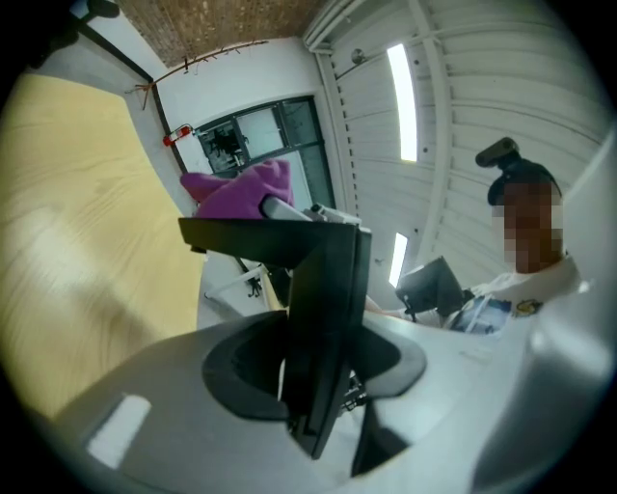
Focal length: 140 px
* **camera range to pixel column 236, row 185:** 14 cm
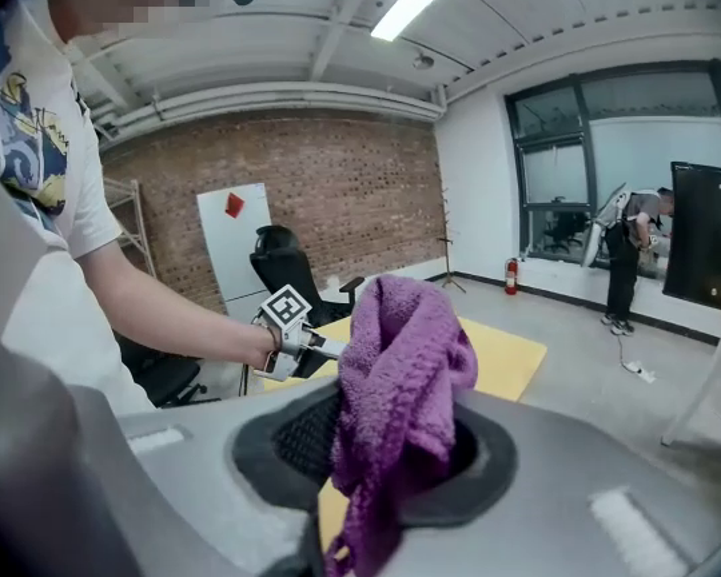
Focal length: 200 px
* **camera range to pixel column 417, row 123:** 232 cm
